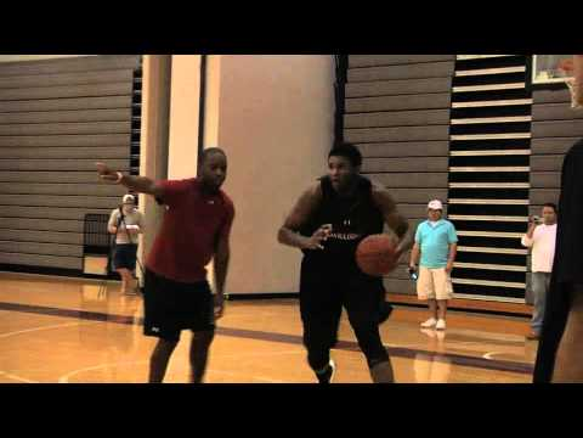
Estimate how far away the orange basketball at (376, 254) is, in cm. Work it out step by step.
Endpoints: (355, 255), (397, 255)
Actual size ≈ 30.1 cm
Size in pixels = 397 − 355 = 42 px
Focal length ≈ 760 px
Depth = focal length × actual size / size in pixels = 760 × 30.1 / 42 = 544.7 cm
